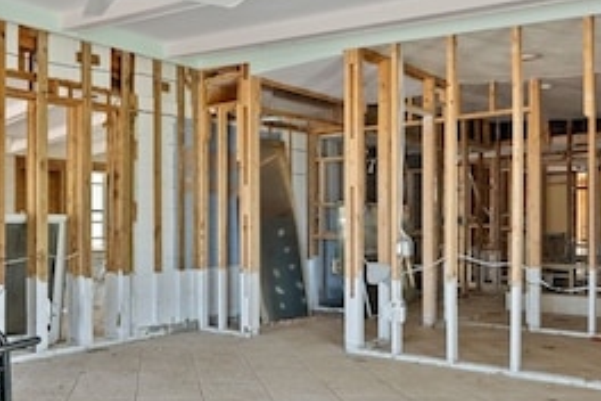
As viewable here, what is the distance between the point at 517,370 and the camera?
5751mm

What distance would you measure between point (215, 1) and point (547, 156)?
848cm

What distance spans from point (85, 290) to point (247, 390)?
7.03 feet

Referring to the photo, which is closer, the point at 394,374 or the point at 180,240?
the point at 394,374

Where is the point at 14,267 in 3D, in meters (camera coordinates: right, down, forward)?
(-2.62, 0.61, 5.84)

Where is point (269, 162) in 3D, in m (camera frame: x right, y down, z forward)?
(-0.43, -0.45, 8.51)

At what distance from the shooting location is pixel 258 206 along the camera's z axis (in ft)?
23.8

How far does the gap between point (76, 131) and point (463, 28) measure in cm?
346

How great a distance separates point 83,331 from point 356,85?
3403 millimetres

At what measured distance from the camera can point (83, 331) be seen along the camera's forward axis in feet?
19.9

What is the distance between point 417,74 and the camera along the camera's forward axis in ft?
25.0

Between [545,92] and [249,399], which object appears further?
[545,92]

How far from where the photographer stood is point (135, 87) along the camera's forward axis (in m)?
6.80

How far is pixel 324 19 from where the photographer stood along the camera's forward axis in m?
6.24

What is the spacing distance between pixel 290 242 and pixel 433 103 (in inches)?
91.1

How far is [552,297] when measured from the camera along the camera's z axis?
9.80 metres

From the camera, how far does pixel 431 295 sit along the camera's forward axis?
8.18 metres

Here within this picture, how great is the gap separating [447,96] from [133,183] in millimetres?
2980

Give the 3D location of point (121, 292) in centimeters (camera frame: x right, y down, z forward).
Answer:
(-180, 93, 659)

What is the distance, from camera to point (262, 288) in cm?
796

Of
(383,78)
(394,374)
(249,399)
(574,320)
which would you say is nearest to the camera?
(249,399)

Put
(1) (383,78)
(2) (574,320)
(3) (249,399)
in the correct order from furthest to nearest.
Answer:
(2) (574,320) → (1) (383,78) → (3) (249,399)

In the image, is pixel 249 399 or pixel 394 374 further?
pixel 394 374
